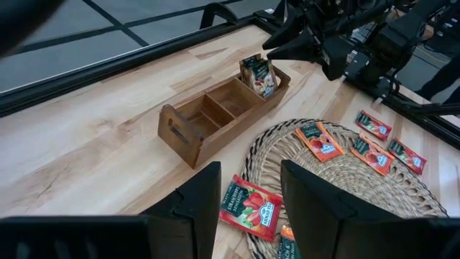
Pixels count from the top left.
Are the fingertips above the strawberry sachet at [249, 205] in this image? yes
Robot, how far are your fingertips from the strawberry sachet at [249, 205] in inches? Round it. 8
